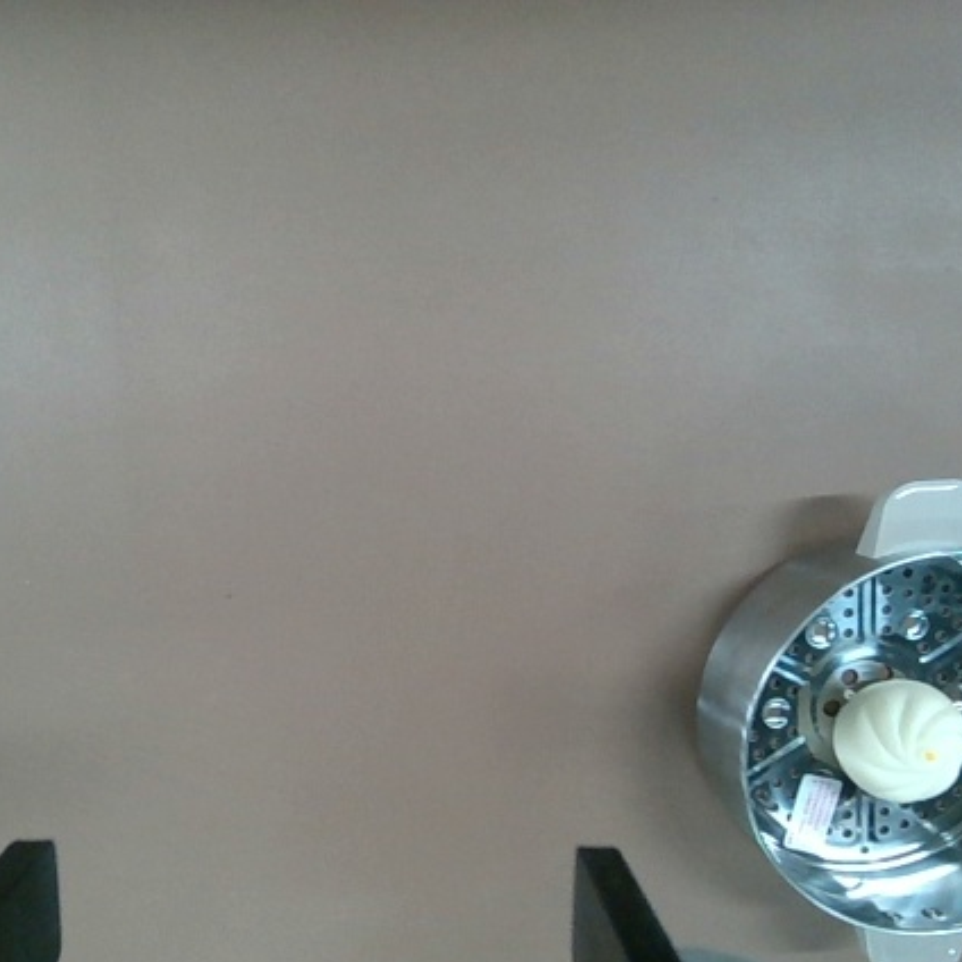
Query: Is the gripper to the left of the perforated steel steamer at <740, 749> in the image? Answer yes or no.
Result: Yes
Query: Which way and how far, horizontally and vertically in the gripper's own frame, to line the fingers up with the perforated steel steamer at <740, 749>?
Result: Go 9.0 in right and 4.0 in down.
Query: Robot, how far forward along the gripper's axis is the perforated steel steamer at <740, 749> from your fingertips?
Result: Close to 13.7 in.
